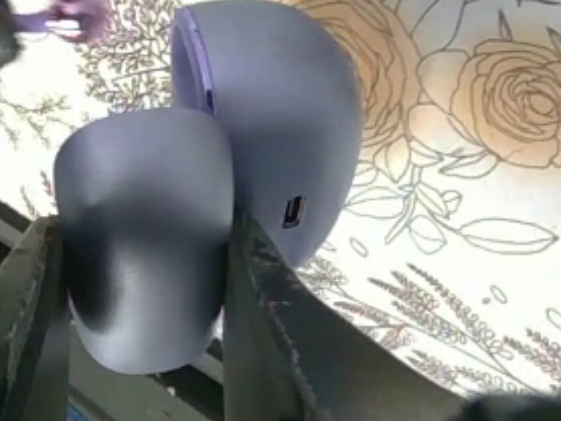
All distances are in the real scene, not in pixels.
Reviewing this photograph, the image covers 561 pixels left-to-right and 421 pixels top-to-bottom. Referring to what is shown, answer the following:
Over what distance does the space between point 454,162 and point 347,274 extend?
4.9 cm

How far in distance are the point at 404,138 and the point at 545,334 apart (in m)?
0.05

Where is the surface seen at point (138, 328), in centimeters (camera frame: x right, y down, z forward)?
(-2.1, 1.7, 12.9)

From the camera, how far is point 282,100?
0.429 feet

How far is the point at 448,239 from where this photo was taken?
0.648 ft

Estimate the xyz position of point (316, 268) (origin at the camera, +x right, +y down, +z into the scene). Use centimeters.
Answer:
(0.8, 1.4, 22.9)

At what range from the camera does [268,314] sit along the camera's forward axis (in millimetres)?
100

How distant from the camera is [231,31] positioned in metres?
0.13

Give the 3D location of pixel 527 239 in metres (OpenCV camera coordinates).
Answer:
(0.048, 0.005, 0.184)

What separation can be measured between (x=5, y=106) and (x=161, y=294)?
185 mm

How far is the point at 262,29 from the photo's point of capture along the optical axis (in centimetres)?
13.3

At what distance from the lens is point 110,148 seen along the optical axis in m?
0.12

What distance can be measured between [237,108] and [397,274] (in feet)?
0.31

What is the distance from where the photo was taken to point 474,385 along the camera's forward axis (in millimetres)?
215

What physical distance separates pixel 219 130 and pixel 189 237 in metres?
0.02

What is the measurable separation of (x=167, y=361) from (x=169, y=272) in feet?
0.07

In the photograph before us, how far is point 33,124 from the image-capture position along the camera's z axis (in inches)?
11.07

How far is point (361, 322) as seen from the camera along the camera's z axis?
22.9cm
